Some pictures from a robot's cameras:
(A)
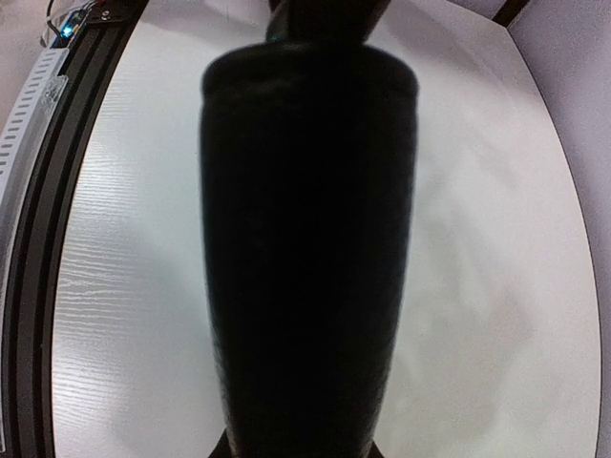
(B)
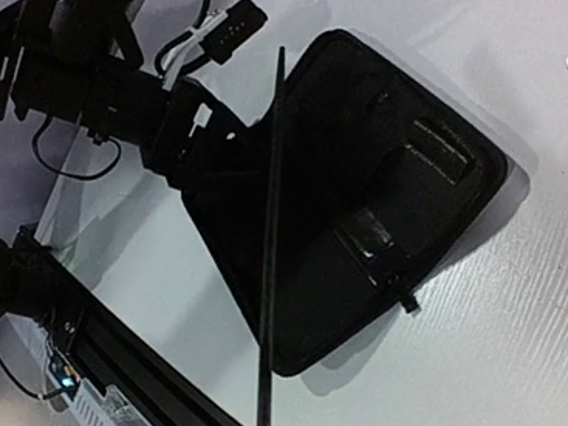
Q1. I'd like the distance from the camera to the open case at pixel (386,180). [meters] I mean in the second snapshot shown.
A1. The camera is 0.368 m from the open case at pixel (386,180).

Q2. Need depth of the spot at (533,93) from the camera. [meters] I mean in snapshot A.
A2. It's 0.469 m away.

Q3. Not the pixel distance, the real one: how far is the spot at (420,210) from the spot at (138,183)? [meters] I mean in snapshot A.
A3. Roughly 0.279 m.

